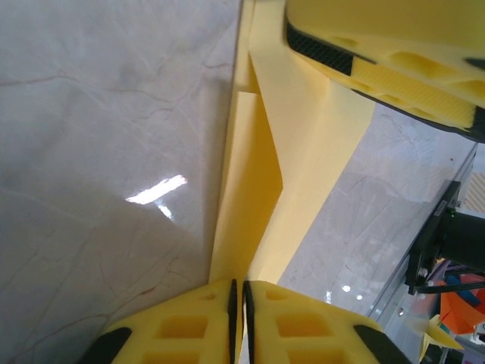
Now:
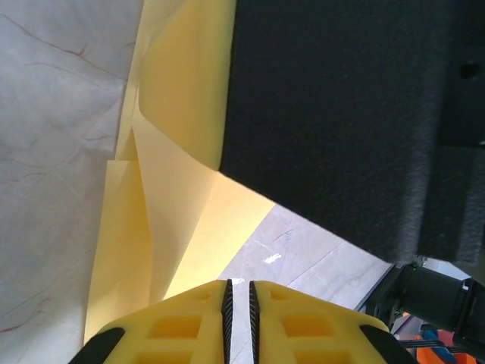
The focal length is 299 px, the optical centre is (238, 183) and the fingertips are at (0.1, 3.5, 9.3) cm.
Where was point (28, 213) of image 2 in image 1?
[157, 158]
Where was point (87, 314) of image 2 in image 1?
[210, 272]
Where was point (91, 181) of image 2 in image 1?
[211, 120]
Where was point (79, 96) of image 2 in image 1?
[200, 10]
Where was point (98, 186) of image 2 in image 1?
[217, 126]
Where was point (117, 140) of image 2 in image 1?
[234, 69]
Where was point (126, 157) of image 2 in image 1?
[249, 89]
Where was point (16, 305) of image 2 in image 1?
[153, 265]
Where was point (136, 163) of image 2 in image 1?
[259, 97]
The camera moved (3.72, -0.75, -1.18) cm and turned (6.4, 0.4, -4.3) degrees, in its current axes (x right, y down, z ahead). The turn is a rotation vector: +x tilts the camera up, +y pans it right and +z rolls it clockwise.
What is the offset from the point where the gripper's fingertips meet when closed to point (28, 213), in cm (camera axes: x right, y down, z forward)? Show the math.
In image 1: (157, 158)
Lens distortion: small
Corrected for the turn = (157, 158) rotated by (-6.4, -0.4, 4.3) degrees = (156, 185)
Parallax in x = 156 - 28 = 128 px
Pixels from centre = 156 - 238 = -82 px
Depth = (focal length · move right - pixels from centre · move ahead) / parallax = (299 · 3.72 - (-82) · (-1.18)) / 128 = (1112.28 - 96.76) / 128 = 1015.52 / 128 = 7.9 cm
Right of the camera = (x - centre x) · depth / focal length = (28 - 238) · 7.9 / 299 = -5.5 cm
Down from the camera = (y - centre y) · depth / focal length = (213 - 183) · 7.9 / 299 = 0.8 cm
From the fingertips = (right, down, depth) - fingertips = (-5.5, 0.8, 7.9) - (0.1, 3.5, 9.3) = (-5.6, -2.7, -1.4) cm
Between the fingers? no
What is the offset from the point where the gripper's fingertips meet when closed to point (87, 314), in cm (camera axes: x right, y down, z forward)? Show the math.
In image 1: (210, 272)
Lens distortion: small
Corrected for the turn = (210, 272) rotated by (-6.4, -0.4, 4.3) degrees = (199, 307)
Parallax in x = 199 - 87 = 112 px
Pixels from centre = 199 - 238 = -39 px
Depth = (focal length · move right - pixels from centre · move ahead) / parallax = (299 · 3.72 - (-39) · (-1.18)) / 112 = (1112.28 - 46.02) / 112 = 1066.26 / 112 = 9.5 cm
Right of the camera = (x - centre x) · depth / focal length = (87 - 238) · 9.5 / 299 = -4.8 cm
Down from the camera = (y - centre y) · depth / focal length = (314 - 183) · 9.5 / 299 = 4.2 cm
From the fingertips = (right, down, depth) - fingertips = (-4.8, 4.2, 9.5) - (0.1, 3.5, 9.3) = (-4.9, 0.7, 0.2) cm
Between the fingers? maybe
